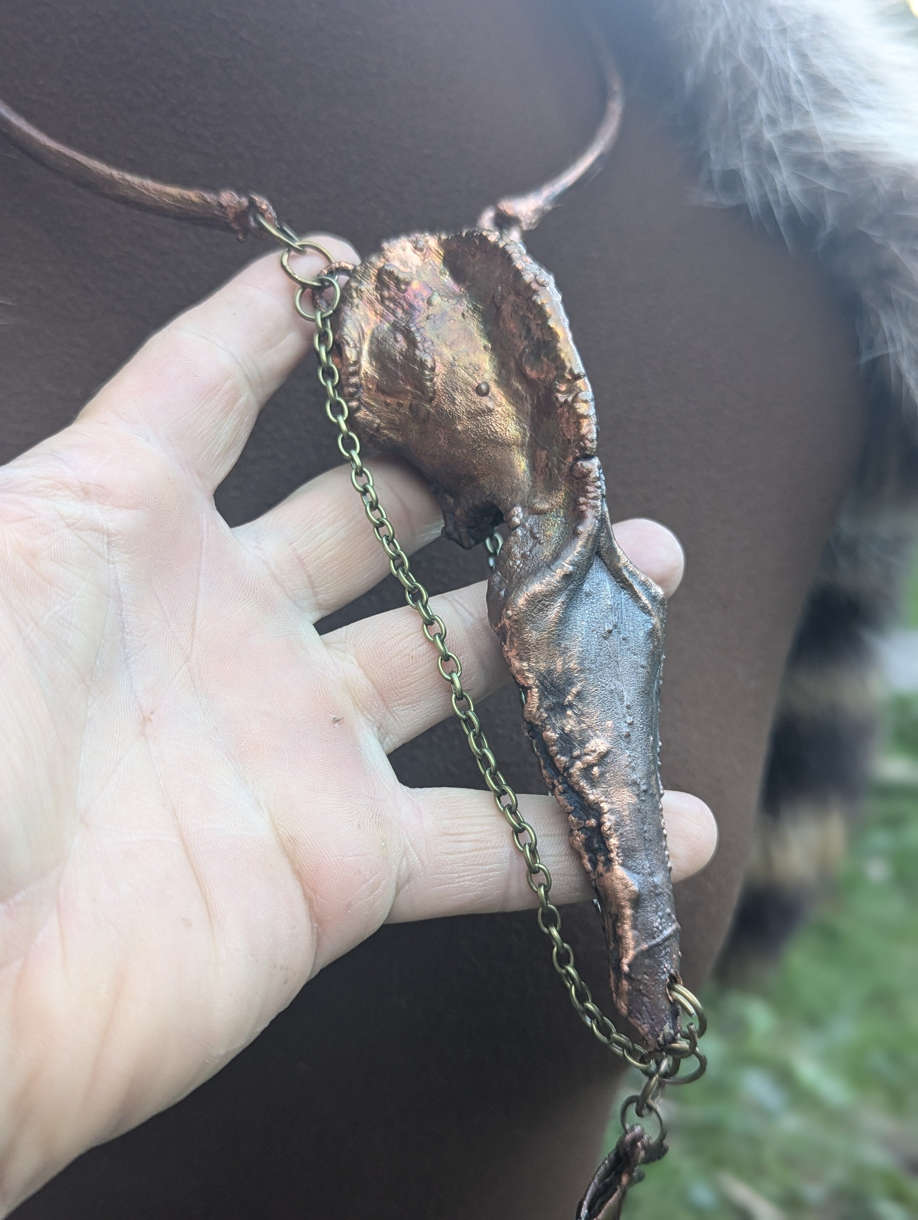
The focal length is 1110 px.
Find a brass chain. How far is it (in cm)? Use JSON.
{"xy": [477, 738], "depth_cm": 18.2}
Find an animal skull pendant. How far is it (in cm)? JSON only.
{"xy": [561, 559], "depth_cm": 16.5}
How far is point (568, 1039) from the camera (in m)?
0.19
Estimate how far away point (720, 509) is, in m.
0.21
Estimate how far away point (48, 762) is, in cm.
15.0
